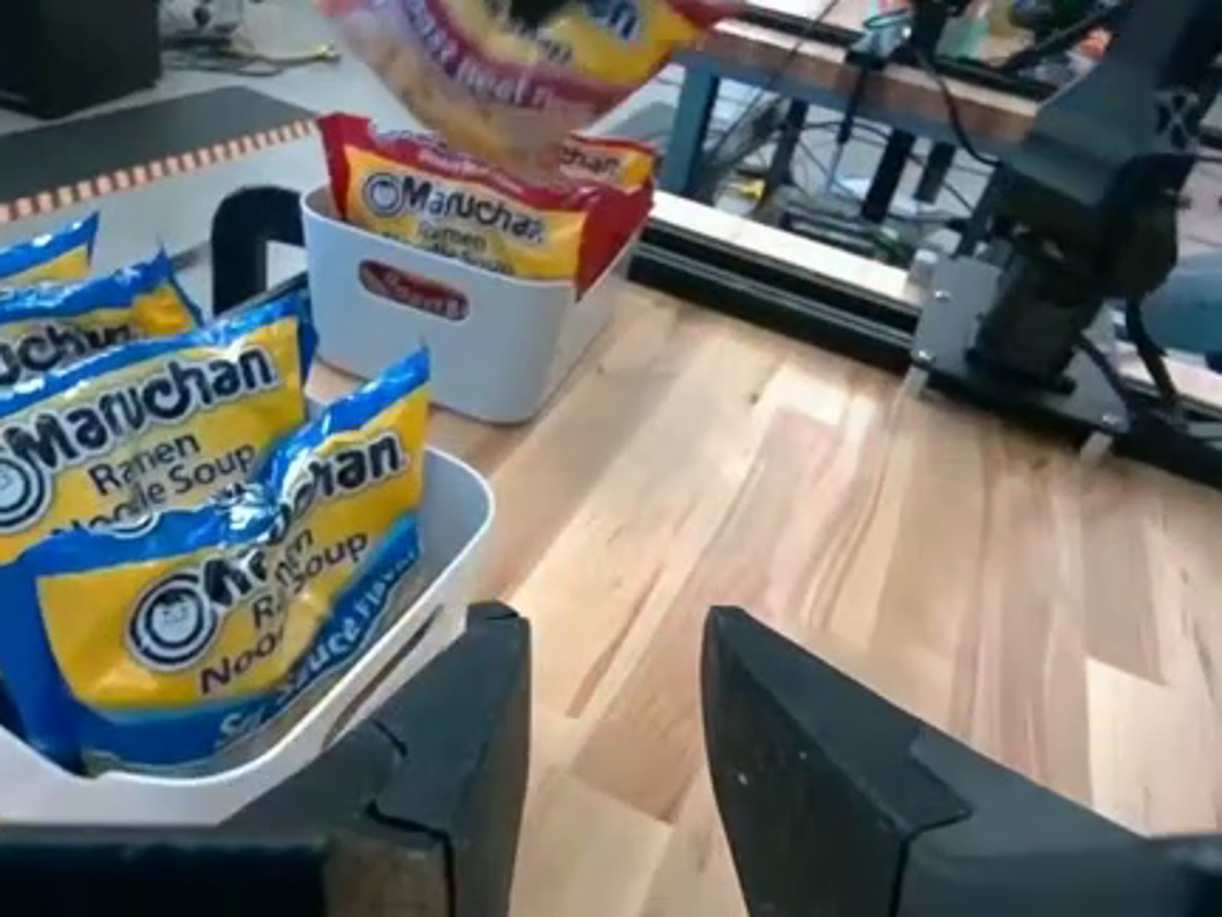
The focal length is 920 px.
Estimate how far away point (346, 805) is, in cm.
6.1
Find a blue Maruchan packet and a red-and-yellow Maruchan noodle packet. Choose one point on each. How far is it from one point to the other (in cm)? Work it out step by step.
Blue Maruchan packet: pixel (176, 632), depth ≈ 20.3 cm
Red-and-yellow Maruchan noodle packet: pixel (533, 230), depth ≈ 42.1 cm
Offset across the image ≈ 16.9 cm
Depth offset = 42.1 − 20.3 = 21.8 cm
Total distance = √(offset across the image² + depth offset²) = √(16.9² + 21.8²) = 27.6 cm
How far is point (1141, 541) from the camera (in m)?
0.469
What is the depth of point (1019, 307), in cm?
52.7
